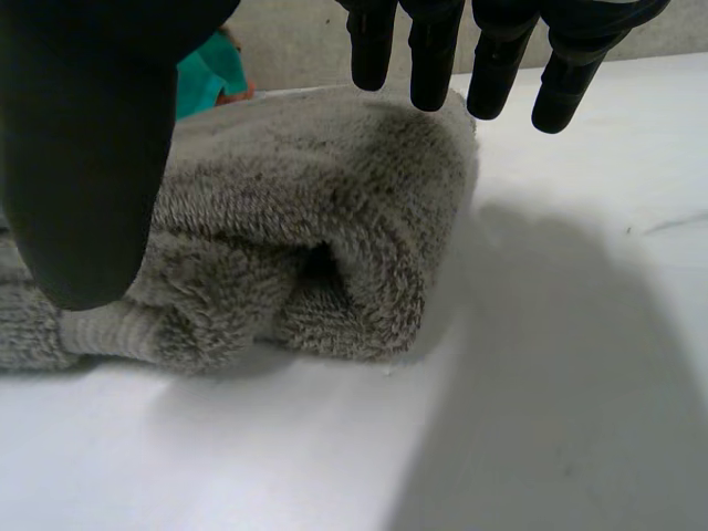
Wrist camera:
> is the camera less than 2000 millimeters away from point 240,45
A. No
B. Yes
B
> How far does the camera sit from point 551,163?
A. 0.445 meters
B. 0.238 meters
B
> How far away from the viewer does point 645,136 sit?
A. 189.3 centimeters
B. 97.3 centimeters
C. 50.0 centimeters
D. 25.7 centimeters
D
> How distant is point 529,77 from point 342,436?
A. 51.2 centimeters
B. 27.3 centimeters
A
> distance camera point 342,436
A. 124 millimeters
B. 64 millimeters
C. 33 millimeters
A
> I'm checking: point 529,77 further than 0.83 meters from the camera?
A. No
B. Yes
A
